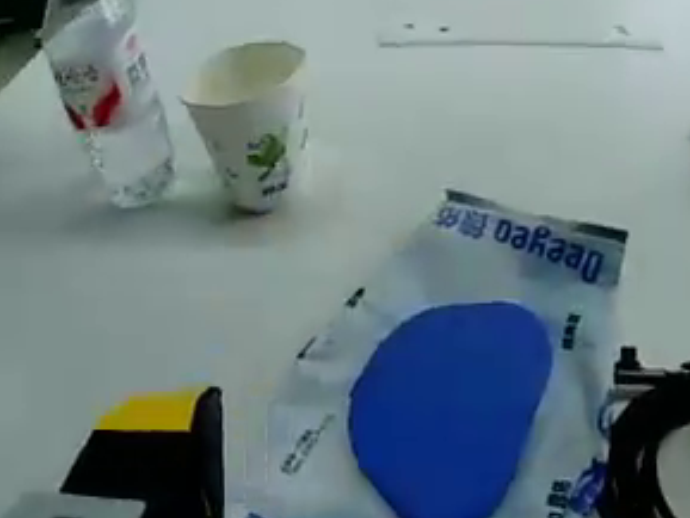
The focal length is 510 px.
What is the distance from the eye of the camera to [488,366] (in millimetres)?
208

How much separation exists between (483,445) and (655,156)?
244 mm

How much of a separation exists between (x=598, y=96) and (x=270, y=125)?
26.8cm

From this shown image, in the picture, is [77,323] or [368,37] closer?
[77,323]

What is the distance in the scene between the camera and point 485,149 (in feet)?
1.05

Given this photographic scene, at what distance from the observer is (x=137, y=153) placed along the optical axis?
0.28 m

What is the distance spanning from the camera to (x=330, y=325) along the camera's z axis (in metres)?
0.23

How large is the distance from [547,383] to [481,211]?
0.10 meters

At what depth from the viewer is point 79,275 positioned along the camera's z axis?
27.8 cm

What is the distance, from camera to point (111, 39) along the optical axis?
0.767ft

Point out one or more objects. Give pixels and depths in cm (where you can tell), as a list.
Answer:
- paper cup [251, 125]: 24.7 cm
- long white power strip [521, 39]: 42.6 cm
- coiled black cable [645, 447]
- water bottle [103, 82]
- white table [538, 103]: 35.0 cm

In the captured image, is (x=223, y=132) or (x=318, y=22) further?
(x=318, y=22)

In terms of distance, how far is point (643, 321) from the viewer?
0.22 metres

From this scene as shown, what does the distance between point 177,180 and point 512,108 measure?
24.7cm

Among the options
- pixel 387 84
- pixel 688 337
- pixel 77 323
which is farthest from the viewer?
pixel 387 84

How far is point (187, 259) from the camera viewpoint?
280 millimetres

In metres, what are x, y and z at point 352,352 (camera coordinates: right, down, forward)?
(0.002, 0.042, 0.224)

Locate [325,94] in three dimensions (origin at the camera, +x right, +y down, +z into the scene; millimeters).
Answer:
(-17, -127, 382)
